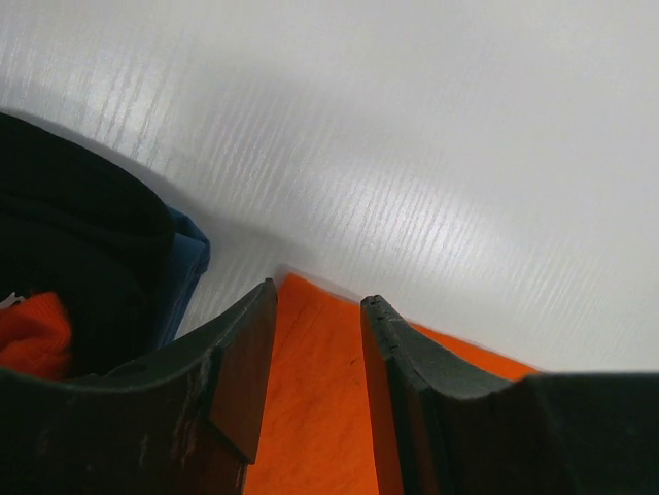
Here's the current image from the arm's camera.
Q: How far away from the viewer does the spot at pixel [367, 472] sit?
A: approx. 21.4 cm
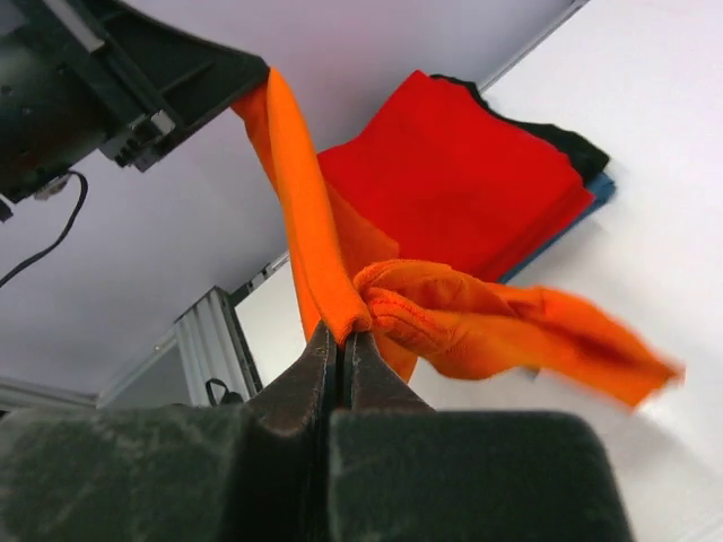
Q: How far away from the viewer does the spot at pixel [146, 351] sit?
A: approx. 72.5 cm
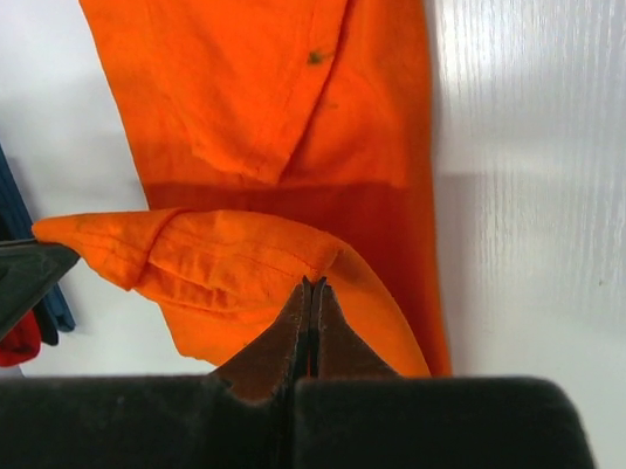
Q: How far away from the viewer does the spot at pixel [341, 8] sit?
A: approx. 19.5 cm
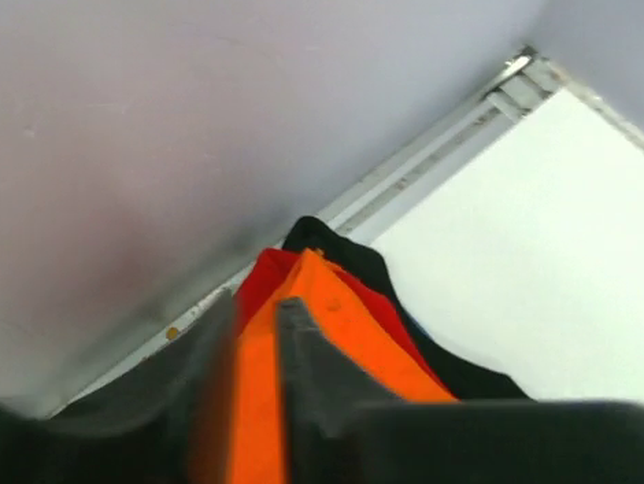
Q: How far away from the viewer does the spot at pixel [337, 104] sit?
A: approx. 35.1 cm
